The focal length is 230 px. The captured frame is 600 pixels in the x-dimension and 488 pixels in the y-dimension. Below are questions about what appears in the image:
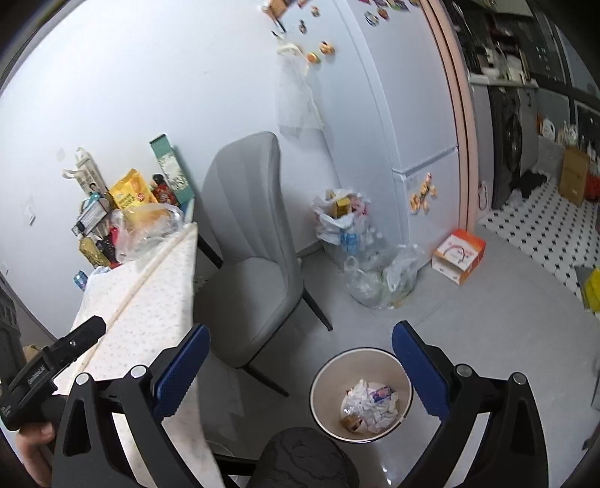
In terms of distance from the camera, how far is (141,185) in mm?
741

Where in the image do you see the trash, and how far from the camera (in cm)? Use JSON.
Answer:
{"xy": [369, 407], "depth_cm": 55.9}

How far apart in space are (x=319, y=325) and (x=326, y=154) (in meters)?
0.909

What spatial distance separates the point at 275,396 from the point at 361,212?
3.166ft

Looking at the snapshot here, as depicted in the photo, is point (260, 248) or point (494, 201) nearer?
point (260, 248)

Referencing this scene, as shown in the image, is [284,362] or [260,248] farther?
[284,362]

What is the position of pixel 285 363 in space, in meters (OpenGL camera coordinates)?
(-0.066, -0.497, -1.004)

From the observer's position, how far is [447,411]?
5.2 centimetres

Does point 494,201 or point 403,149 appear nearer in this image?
point 403,149

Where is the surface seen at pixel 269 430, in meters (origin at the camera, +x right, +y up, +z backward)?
(-0.128, -0.730, -0.770)

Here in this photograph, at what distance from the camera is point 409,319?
941 mm

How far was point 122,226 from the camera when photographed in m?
0.457

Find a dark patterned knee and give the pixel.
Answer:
(303, 460)

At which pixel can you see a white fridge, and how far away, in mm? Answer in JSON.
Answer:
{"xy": [405, 112], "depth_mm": 631}

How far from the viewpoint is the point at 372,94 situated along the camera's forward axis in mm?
614

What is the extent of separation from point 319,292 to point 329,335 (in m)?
0.281

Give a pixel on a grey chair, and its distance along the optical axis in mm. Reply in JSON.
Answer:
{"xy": [247, 244], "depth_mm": 929}

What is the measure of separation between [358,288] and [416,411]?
595 mm

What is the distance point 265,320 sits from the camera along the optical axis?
68.3cm

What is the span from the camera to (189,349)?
0.279 ft

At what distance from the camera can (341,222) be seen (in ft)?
3.427
